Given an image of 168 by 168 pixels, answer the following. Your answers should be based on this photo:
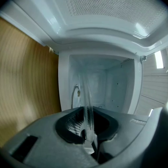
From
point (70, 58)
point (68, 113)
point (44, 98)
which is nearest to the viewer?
point (68, 113)

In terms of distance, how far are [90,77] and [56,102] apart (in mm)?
231

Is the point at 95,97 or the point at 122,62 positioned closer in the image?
the point at 122,62

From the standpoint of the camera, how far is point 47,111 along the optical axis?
10.3cm

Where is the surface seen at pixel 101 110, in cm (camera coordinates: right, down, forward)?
(3.3, 5.0, 8.5)

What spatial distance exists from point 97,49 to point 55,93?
0.172m

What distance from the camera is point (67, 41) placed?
83 mm

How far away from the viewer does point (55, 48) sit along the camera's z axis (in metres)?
0.100

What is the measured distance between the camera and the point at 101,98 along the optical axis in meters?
0.338

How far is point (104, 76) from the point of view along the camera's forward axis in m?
0.305

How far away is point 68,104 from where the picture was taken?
0.419 ft

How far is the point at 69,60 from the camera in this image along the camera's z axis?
0.120 m

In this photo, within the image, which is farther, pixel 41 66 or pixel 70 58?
pixel 70 58

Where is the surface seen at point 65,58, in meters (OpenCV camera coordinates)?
(-0.049, -0.067, 0.116)

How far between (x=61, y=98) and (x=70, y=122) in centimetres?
7.5

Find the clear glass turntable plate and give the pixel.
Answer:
[87,98]

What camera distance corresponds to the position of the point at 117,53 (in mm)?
108

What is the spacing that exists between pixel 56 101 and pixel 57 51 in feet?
0.502
